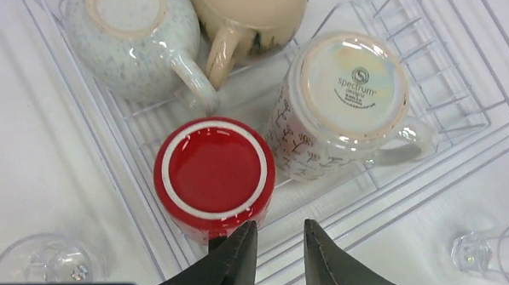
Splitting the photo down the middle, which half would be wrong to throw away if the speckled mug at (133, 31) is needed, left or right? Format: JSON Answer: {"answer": "left"}
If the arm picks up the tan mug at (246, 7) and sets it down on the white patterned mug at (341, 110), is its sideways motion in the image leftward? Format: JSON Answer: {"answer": "no"}
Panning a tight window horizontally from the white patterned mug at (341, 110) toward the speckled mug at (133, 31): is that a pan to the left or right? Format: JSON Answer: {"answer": "left"}
